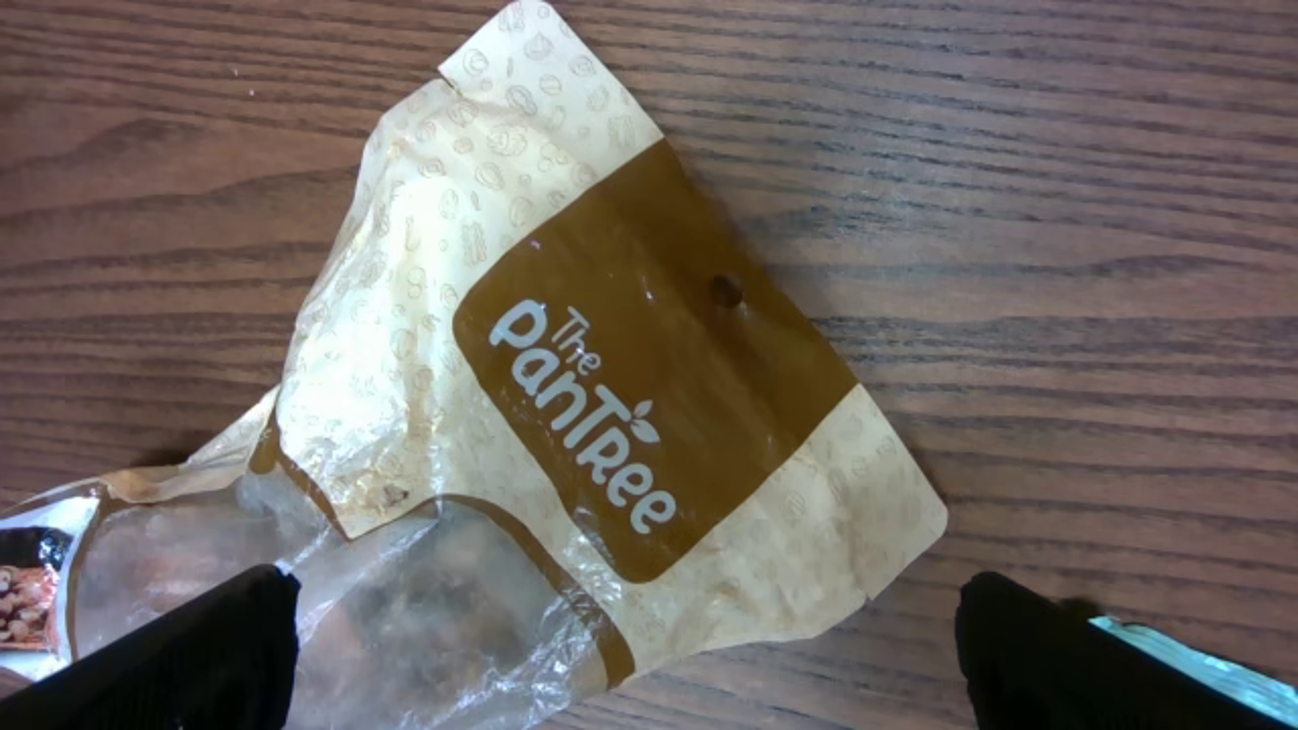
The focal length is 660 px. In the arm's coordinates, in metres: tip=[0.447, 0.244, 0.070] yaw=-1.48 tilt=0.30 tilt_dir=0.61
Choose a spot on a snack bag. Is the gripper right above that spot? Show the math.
Snack bag: pixel (574, 479)
Going straight down, the gripper lands at: (675, 495)
Error right in the picture ≈ -0.021 m
Error up in the picture ≈ 0.004 m
Picture right, in the arm's axes = (cos(yaw), sin(yaw)) = (cos(-1.48), sin(-1.48)) = (0.091, -0.996)
Picture up, in the arm's axes = (-sin(yaw), cos(yaw)) = (0.996, 0.091)
Move = error right × picture right + error up × picture up = -0.021 × (0.091, -0.996) + 0.004 × (0.996, 0.091) = (0.002, 0.021) m
Goal = tip + move = (0.447, 0.244) + (0.002, 0.021) = (0.449, 0.265) m
Distance to move = √(0.002² + 0.021²) = 0.021 m
Lined up (within 0.02 m)? 0.021 ≥ 0.02, so no
